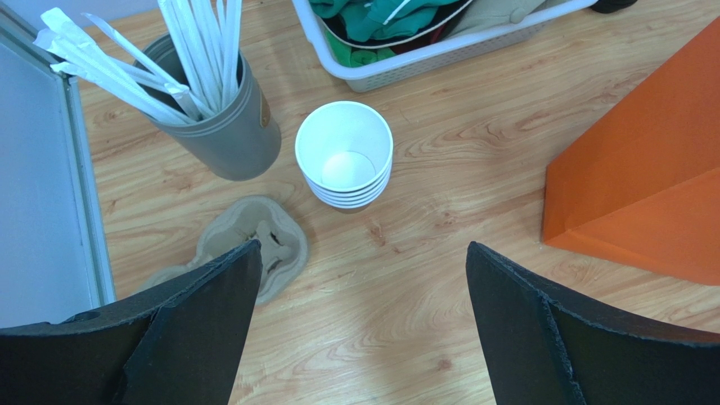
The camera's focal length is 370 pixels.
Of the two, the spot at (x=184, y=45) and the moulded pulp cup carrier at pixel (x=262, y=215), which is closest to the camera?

That's the spot at (x=184, y=45).

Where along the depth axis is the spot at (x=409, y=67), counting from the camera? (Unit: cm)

Depth: 44.4 centimetres.

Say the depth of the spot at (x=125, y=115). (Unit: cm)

I'd estimate 49.2 centimetres.

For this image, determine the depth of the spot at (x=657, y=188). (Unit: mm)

Its depth is about 259 millimetres.

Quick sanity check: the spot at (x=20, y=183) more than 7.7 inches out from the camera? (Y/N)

Y

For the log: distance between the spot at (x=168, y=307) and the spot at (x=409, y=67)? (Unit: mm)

approx 423 millimetres

